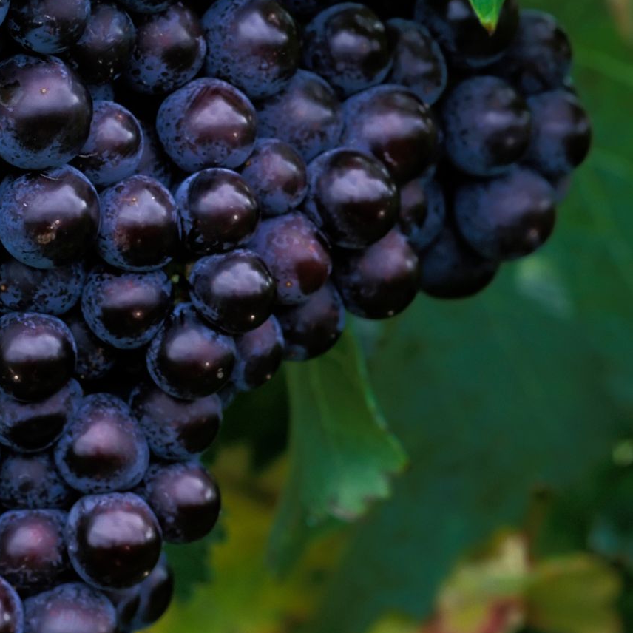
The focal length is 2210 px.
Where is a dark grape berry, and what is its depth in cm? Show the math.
Location: (35, 111)
Edge pixels: (1, 62), (66, 158)
Size in the image = √((66 − 1)² + (158 − 62)²) = 116 px
Real size ≈ 1.7 cm
Depth = focal length × real size / size in the image = 2210 × 1.7 / 116 = 32.4 cm
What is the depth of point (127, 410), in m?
0.335
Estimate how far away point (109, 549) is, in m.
0.322
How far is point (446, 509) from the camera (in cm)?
52.3
